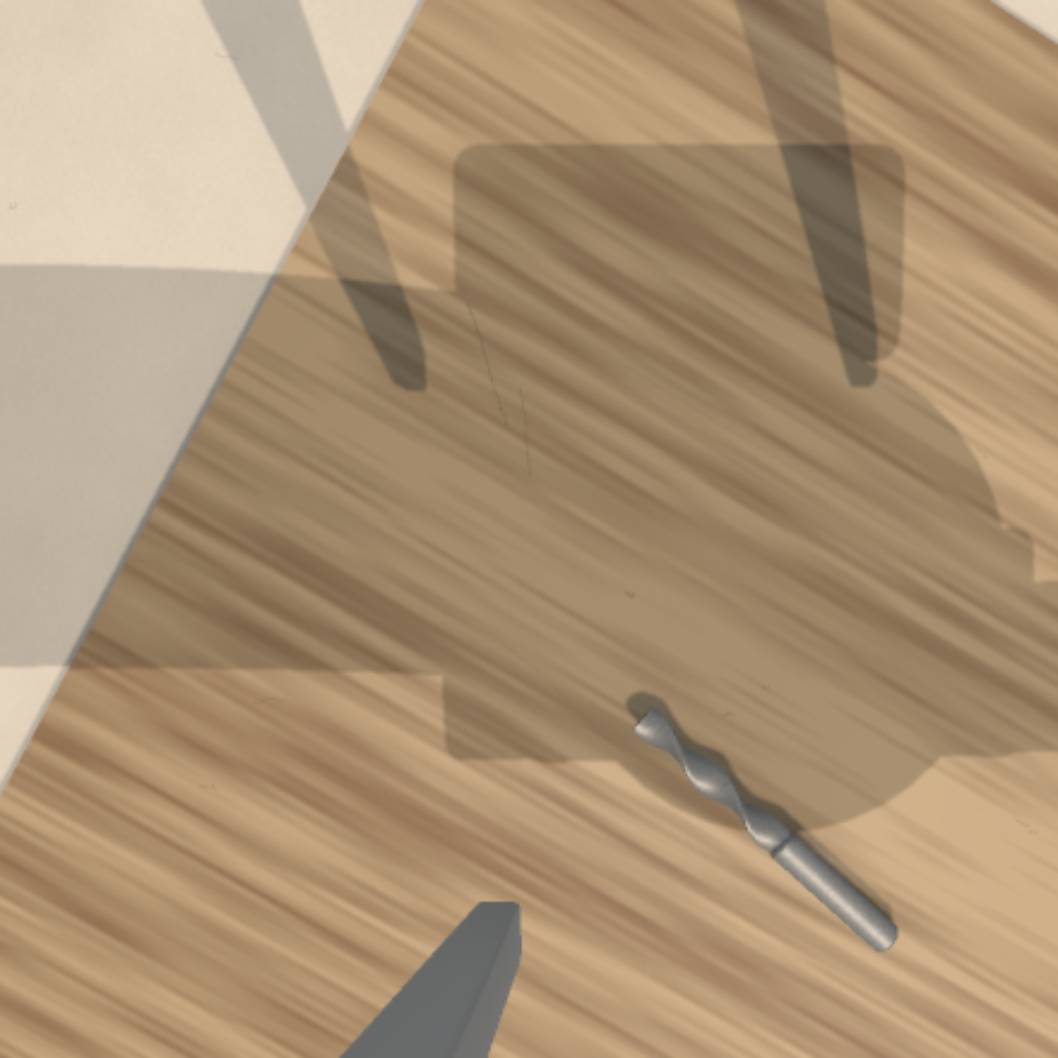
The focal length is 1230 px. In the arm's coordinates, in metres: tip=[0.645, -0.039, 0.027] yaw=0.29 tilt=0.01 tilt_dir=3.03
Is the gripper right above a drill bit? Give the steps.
Drill bit: pixel (775, 837)
Spot straight below the gripper: (776, 773)
Gap right in the image ≈ 0.000 m
Gap up in the image ≈ -0.011 m
Image right, in the arm's axes = (cos(yaw), sin(yaw)) = (cos(0.29), sin(0.29)) = (0.958, 0.286)
Image up, in the arm's axes = (-sin(yaw), cos(yaw)) = (-0.286, 0.958)
Move = gap right · image right + gap up · image up = 0.000 · (0.958, 0.286) + (-0.011) · (-0.286, 0.958) = (0.003, -0.011) m
New position = tip + move = (0.645, -0.039) + (0.003, -0.011) = (0.648, -0.050) m
Distance to move = √(0.003² + (-0.011)²) = 0.011 m
Lined up (within 0.02 m)? 0.011 < 0.02, so yes
